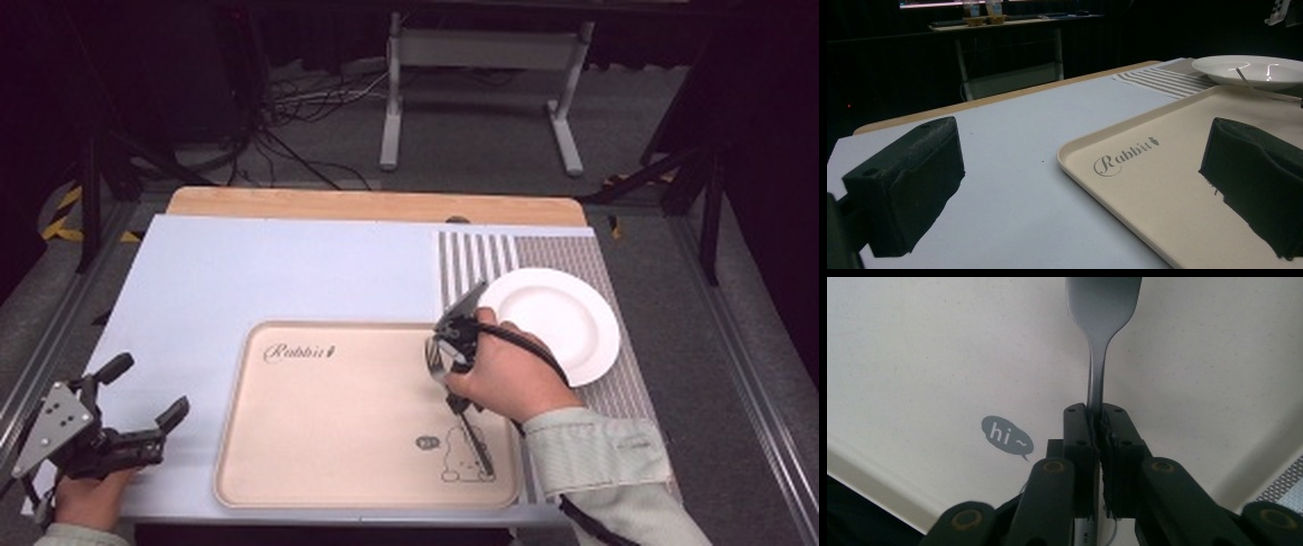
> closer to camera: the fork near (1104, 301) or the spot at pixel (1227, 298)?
The fork near (1104, 301).
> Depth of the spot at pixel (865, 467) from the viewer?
Approximately 17.8 cm.
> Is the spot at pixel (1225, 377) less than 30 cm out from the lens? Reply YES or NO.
YES.
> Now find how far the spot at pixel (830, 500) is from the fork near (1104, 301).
Approximately 30.7 cm.
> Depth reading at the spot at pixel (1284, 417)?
Approximately 11.3 cm.
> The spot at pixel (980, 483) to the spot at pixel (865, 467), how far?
Approximately 8.4 cm.
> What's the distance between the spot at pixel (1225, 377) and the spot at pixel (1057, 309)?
Approximately 8.3 cm.
